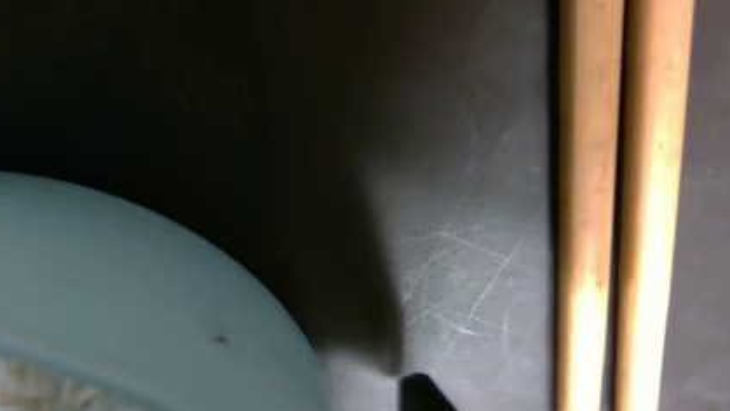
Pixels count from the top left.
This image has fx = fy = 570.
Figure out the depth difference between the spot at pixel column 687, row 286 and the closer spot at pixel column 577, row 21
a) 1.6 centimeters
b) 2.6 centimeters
b)
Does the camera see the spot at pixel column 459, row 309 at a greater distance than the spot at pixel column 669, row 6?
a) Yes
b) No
a)
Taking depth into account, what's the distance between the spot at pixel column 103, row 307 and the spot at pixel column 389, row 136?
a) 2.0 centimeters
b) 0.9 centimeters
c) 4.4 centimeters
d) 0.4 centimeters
c)
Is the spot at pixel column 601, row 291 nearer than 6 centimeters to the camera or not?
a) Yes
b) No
b)
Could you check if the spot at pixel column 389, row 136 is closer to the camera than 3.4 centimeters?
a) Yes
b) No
b)
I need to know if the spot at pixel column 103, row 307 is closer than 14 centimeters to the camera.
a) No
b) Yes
b)
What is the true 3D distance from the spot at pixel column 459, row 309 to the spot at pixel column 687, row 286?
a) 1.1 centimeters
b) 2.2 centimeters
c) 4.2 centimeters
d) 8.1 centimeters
c)
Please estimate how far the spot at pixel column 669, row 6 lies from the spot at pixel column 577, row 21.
1.2 centimeters
